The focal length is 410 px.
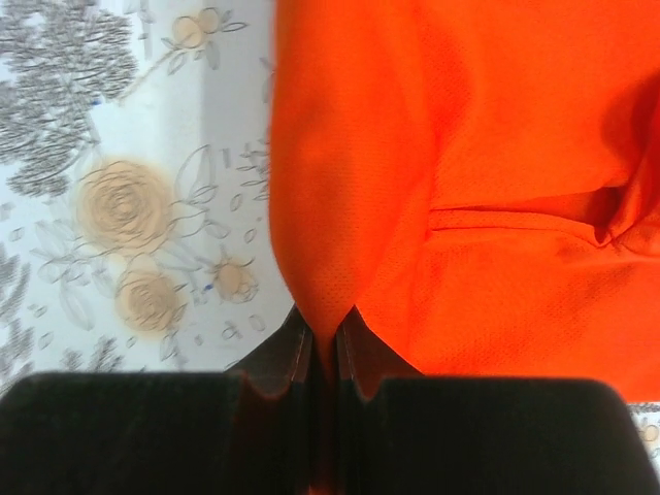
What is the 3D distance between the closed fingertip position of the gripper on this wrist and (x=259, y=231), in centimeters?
5.0

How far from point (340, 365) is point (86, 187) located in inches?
5.60

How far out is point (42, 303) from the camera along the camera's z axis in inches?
6.89

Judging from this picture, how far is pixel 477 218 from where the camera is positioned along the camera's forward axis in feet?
0.557

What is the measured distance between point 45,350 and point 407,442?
0.640ft

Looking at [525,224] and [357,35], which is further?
[525,224]

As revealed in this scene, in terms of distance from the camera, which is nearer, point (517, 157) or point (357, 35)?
point (357, 35)

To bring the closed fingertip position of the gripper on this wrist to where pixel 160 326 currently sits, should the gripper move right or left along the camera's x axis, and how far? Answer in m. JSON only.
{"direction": "left", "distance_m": 0.075}

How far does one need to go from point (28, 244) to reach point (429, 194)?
0.170 metres

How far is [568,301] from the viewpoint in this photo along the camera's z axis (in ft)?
0.576

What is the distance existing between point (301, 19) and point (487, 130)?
0.276ft

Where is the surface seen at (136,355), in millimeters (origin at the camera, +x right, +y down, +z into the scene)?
(-87, 47, 181)

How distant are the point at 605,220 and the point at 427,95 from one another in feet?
0.320

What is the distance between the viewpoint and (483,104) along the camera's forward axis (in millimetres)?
162

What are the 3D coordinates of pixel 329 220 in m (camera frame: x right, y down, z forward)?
(0.000, -0.010, 0.133)

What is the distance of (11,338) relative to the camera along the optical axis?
176mm

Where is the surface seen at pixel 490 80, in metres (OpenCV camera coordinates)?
(0.064, -0.069, 0.162)

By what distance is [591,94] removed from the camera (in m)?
0.168

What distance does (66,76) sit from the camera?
16.3cm

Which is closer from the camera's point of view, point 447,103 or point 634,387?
point 447,103

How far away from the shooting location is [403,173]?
0.151m

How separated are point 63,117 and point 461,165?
0.540 ft

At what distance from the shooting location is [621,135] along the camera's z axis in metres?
0.171

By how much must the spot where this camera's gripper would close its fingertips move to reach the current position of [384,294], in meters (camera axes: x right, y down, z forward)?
(0.022, -0.003, 0.008)

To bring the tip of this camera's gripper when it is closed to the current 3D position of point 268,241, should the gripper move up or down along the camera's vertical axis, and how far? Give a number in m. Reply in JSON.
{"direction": "up", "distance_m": 0.024}
